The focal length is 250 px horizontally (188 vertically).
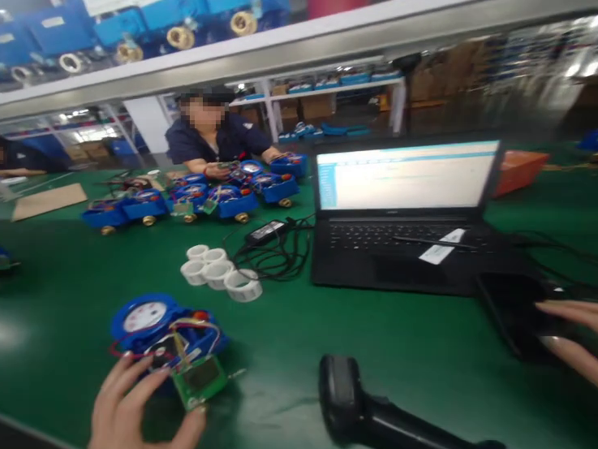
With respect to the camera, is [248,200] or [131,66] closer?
[131,66]

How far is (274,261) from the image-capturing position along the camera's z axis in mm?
535

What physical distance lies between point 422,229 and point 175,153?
38.17 inches

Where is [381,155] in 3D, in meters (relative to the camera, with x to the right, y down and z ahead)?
(0.160, -0.185, 0.532)

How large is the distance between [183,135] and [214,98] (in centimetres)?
23.7

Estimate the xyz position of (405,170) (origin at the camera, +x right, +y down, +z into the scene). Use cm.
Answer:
(21.1, -14.8, 54.8)

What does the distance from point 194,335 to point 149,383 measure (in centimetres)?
8.3

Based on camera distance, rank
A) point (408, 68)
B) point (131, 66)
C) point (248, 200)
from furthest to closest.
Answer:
1. point (248, 200)
2. point (408, 68)
3. point (131, 66)

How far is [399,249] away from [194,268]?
0.399 m

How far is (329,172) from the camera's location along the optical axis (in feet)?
1.847

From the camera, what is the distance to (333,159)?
550 millimetres

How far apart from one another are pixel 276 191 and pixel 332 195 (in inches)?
6.61

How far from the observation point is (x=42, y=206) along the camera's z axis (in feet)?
3.097

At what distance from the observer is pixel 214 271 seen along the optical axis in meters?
0.459

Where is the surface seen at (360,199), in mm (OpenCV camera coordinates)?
(134, -78, 605)

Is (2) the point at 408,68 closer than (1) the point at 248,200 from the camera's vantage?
Yes

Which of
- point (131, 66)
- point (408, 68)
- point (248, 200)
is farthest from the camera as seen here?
point (248, 200)

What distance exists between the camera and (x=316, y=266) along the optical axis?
1.641 ft

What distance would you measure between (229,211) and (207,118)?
644 millimetres

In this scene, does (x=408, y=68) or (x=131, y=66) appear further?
(x=408, y=68)

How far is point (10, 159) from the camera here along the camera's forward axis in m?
1.363

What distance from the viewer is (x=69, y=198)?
3.294 ft

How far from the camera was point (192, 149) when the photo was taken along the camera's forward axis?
98.0cm
